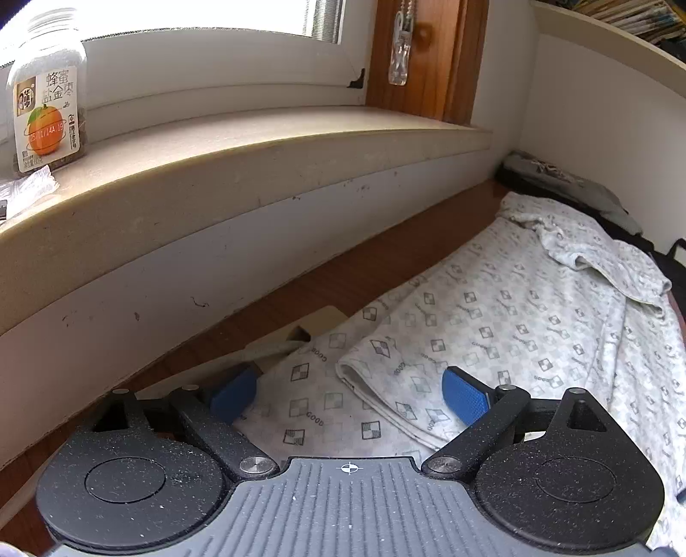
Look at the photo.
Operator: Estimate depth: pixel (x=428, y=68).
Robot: 28.3 cm, roughly.
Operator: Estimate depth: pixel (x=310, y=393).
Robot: 15.0 cm, roughly.
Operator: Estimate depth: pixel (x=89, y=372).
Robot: 11.6 cm, roughly.
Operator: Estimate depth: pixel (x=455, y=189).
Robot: 45.3 cm, roughly.
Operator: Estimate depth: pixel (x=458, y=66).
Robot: 26.8 cm, roughly.
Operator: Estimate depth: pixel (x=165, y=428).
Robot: 8.4 cm, roughly.
